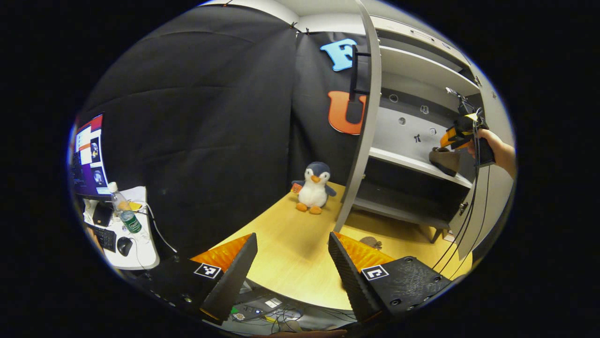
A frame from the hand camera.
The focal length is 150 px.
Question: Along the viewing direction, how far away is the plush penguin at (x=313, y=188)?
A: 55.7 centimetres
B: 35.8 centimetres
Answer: A: 55.7 centimetres

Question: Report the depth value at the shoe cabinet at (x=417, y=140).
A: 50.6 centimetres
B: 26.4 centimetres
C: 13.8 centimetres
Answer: A: 50.6 centimetres

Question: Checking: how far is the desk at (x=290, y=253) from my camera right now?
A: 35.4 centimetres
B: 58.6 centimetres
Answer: A: 35.4 centimetres

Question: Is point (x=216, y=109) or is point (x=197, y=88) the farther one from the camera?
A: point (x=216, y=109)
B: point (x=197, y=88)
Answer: A: point (x=216, y=109)

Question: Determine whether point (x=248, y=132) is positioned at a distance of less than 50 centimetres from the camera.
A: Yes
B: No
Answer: B: No

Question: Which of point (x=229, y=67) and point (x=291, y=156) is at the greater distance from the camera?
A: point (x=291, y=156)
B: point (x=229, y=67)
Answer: A: point (x=291, y=156)

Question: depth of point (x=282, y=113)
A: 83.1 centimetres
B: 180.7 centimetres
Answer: A: 83.1 centimetres

